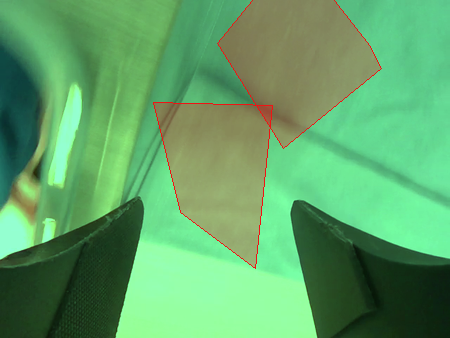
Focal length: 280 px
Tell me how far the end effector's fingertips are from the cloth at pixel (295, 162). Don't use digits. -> Nine centimetres
